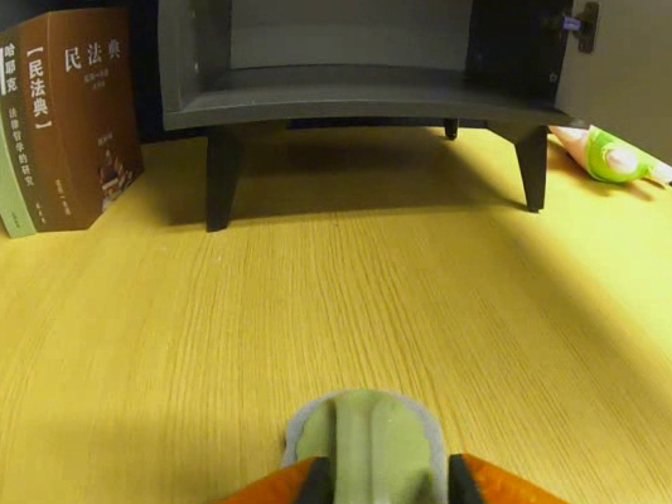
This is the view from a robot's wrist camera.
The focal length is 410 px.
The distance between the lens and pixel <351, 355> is 0.253 m.
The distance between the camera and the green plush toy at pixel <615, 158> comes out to 0.400 m.
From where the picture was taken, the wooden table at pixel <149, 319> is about 0.282 m away.
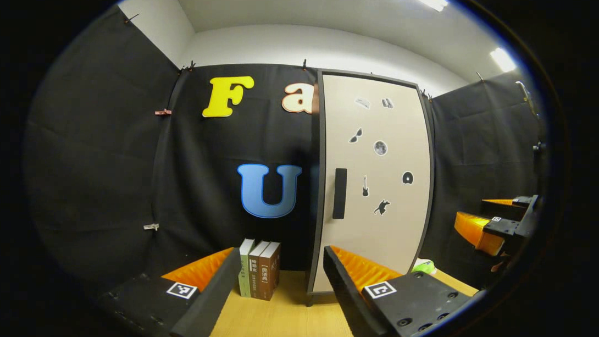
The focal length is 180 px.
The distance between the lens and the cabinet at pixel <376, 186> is 0.463 m.
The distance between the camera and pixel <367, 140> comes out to 0.475 m.
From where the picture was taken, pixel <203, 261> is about 0.106 m away.
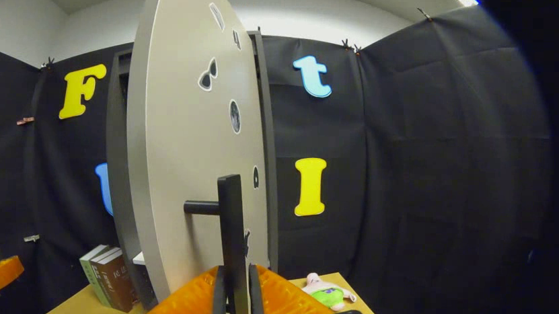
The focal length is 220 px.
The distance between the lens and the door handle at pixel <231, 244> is 0.109 m.
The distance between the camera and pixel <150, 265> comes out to 0.089 m.
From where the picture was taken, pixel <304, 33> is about 1.187 m away.
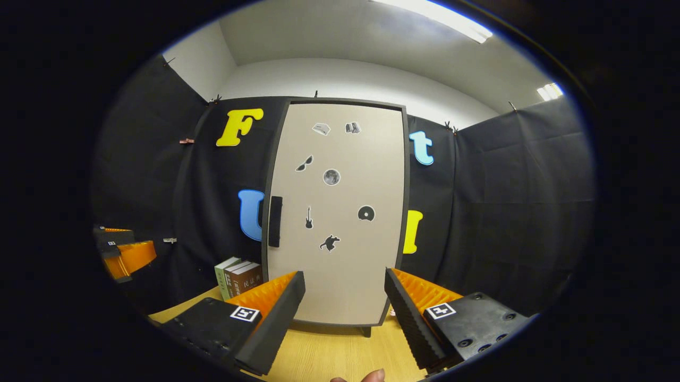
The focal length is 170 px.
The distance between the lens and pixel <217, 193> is 0.839 m.
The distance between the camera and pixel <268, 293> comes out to 0.100 m.
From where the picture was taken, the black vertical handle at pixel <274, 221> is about 0.414 m away.
